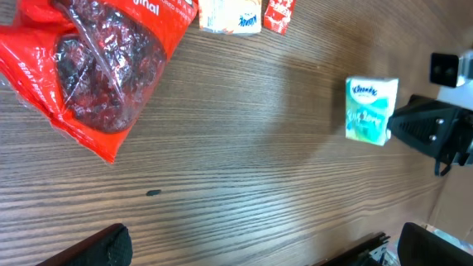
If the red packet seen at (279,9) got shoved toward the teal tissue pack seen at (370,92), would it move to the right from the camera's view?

yes

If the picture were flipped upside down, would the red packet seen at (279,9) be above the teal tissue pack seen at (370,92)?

no

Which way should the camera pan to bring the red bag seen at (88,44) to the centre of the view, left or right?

left

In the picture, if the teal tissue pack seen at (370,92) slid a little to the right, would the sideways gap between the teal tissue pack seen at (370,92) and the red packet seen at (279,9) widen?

yes

